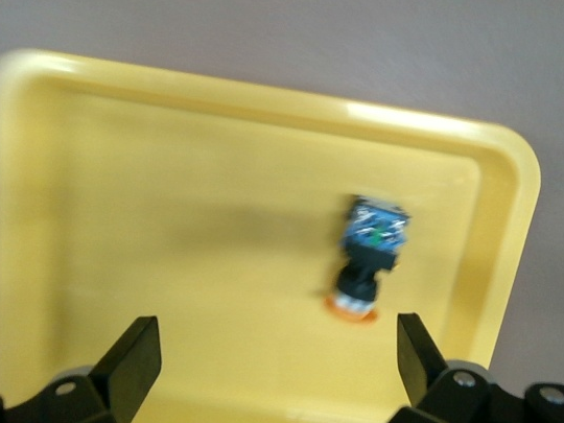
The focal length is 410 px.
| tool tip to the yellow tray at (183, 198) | 0.139 meters |
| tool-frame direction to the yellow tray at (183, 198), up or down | up |
